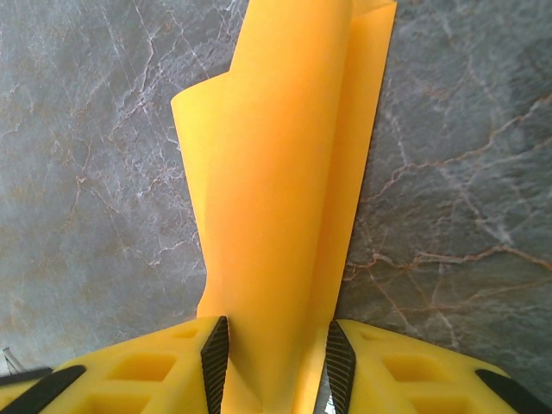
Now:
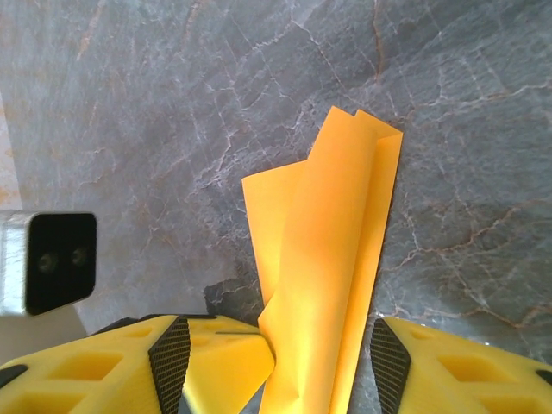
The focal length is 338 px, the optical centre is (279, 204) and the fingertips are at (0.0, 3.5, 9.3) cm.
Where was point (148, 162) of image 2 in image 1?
[66, 95]
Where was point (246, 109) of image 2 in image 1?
out of view
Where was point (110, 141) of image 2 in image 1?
[23, 74]
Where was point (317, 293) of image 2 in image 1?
[250, 244]
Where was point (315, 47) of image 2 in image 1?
out of view
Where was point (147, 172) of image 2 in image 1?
[66, 109]
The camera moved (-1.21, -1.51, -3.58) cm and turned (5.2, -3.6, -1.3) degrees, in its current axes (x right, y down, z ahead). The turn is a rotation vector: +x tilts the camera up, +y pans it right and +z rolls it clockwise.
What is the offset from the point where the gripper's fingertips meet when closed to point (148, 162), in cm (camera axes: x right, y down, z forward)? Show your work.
In image 1: (66, 95)
Lens distortion: small
Corrected for the turn = (66, 95) rotated by (-5.2, 3.6, 1.3) degrees = (101, 127)
Parallax in x = 101 - 148 = -47 px
Pixels from centre = 101 - 279 = -178 px
Depth = (focal length * move right - pixels from centre * move ahead) / parallax = (338 * (-1.21) - (-178) * (-3.58)) / (-47) = (-408.98 - 637.24) / (-47) = -1046.22 / (-47) = 22.3 cm
Right of the camera = (x - centre x) * depth / focal length = (148 - 279) * 22.3 / 338 = -8.6 cm
Down from the camera = (y - centre y) * depth / focal length = (162 - 204) * 22.3 / 338 = -2.8 cm
Offset = (right, down, depth) - fingertips = (-8.6, -2.8, 22.3) - (0.0, 3.5, 9.3) = (-8.6, -6.3, 13.0) cm
Is that point where the fingertips would close? no
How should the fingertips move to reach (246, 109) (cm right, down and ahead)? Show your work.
In image 1: out of view, so can't triangulate
Depth ~ 14.8 cm
Right of the camera = (x - centre x) * depth / focal length = (246 - 279) * 14.8 / 338 = -1.4 cm
Down from the camera = (y - centre y) * depth / focal length = (109 - 204) * 14.8 / 338 = -4.2 cm
Offset = (right, down, depth) - fingertips = (-1.4, -4.2, 14.8) - (0.0, 3.5, 9.3) = (-1.4, -7.7, 5.5) cm
Is that point where the fingertips would close? no
